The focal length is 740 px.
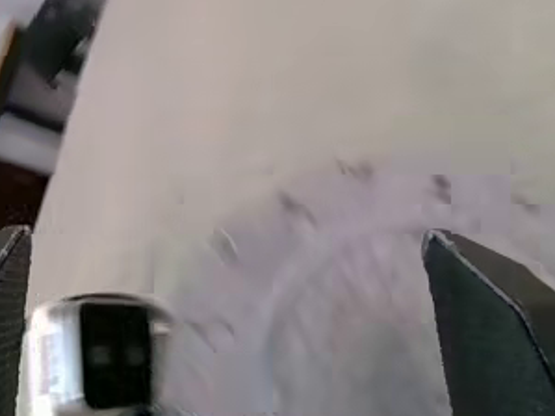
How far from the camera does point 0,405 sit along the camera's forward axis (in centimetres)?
8.3

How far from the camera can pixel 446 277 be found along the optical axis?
107 mm

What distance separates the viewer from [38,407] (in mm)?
225

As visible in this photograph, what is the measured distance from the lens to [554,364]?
0.270 ft

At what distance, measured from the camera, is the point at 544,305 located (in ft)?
0.296

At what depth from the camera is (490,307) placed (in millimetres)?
94

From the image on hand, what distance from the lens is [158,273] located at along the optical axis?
16.02 inches

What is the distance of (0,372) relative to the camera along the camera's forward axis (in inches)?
3.31
